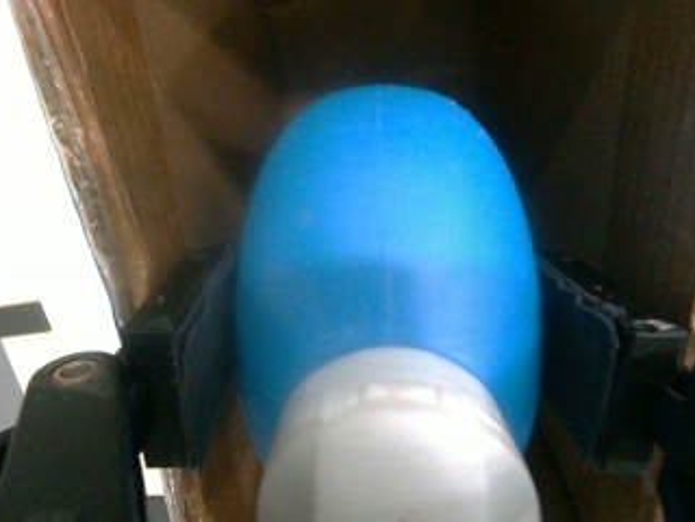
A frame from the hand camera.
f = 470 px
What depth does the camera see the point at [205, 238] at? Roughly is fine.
around 0.10m
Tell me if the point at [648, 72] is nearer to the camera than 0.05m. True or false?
false
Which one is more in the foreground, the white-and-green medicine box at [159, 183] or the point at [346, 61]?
No white-and-green medicine box in view, so I can't say.
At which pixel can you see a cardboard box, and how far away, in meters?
[142, 131], 0.09m
